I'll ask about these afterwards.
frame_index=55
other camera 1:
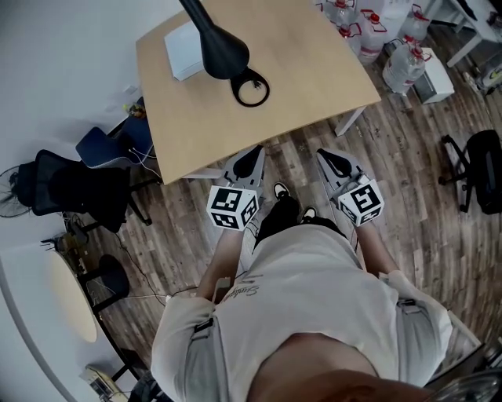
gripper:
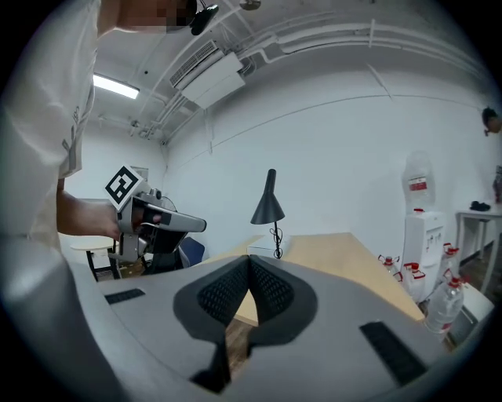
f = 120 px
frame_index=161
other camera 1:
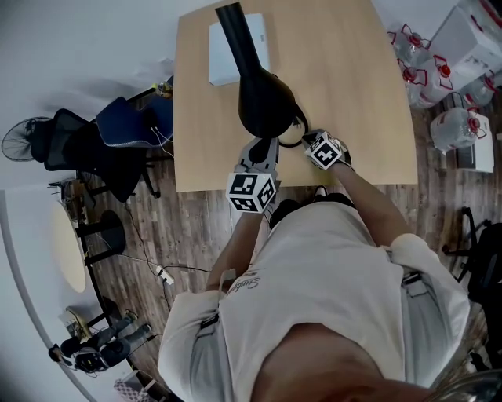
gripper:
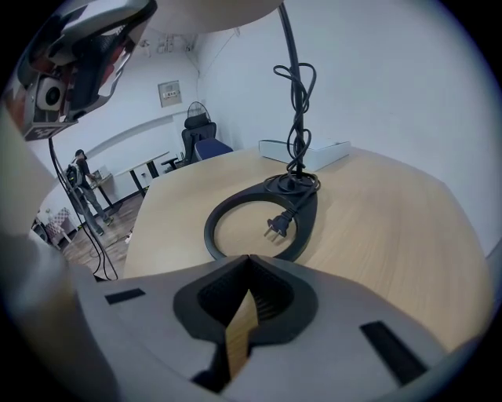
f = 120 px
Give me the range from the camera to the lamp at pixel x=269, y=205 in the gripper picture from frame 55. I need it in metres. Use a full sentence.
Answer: In camera coordinates, the lamp at pixel x=269, y=205 in the gripper picture from frame 55 has a depth of 0.45 m.
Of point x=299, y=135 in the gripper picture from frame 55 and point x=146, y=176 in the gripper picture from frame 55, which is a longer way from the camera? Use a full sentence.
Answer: Comparing point x=299, y=135 in the gripper picture from frame 55 with point x=146, y=176 in the gripper picture from frame 55, the object at greater depth is point x=146, y=176 in the gripper picture from frame 55.
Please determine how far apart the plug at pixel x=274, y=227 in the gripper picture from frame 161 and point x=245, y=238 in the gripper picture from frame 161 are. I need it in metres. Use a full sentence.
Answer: Taking depth into account, the plug at pixel x=274, y=227 in the gripper picture from frame 161 and point x=245, y=238 in the gripper picture from frame 161 are 0.04 m apart.
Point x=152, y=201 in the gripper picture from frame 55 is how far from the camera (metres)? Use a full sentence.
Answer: The range from the camera to point x=152, y=201 in the gripper picture from frame 55 is 0.18 m.
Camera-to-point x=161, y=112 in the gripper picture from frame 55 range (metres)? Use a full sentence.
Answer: From the lens, point x=161, y=112 in the gripper picture from frame 55 is about 1.71 m away.
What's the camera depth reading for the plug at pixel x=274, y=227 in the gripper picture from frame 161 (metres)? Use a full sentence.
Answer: Relative to the camera, the plug at pixel x=274, y=227 in the gripper picture from frame 161 sits at a depth of 0.14 m.
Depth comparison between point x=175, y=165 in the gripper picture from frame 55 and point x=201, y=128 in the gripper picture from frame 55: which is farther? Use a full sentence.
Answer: Of the two, point x=175, y=165 in the gripper picture from frame 55 and point x=201, y=128 in the gripper picture from frame 55, the farther is point x=175, y=165 in the gripper picture from frame 55.
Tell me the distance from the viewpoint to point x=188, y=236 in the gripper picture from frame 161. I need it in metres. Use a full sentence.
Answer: The depth of point x=188, y=236 in the gripper picture from frame 161 is 0.16 m.
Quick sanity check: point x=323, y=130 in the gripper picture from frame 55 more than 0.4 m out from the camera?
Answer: yes
